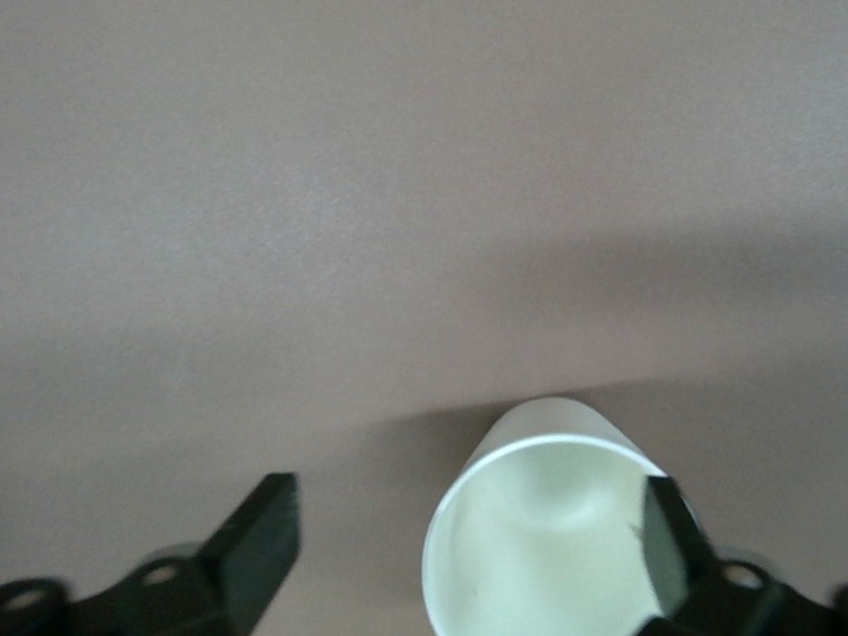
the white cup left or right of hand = right
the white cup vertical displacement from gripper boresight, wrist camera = 4.2 centimetres down
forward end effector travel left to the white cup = 5.7 centimetres
